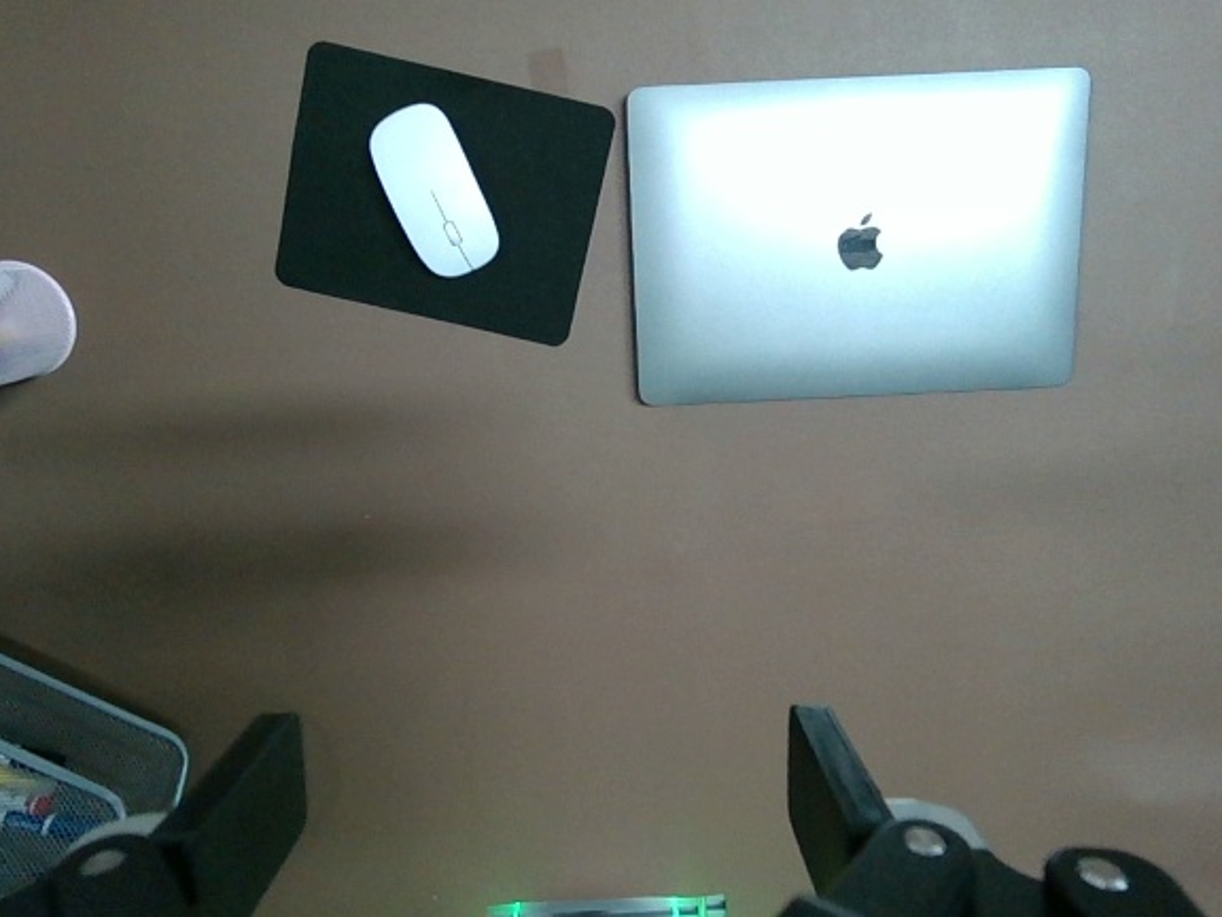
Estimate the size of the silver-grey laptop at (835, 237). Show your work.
Actual span: about 30.5 cm
Opposite edges: (632, 246), (1081, 227)
Apparent span = sqrt((1081 - 632)^2 + (246 - 227)^2) = 449 px
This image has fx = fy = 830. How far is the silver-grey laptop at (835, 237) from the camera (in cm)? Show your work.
Depth = focal length * actual span / apparent span = 830 * 30.5 / 449 = 56.4 cm
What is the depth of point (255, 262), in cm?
56.2
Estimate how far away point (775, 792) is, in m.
0.644
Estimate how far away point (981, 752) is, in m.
0.637
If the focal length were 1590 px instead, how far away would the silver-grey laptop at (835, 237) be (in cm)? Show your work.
Depth = focal length * actual span / apparent span = 1590 * 30.5 / 449 = 108.0 cm
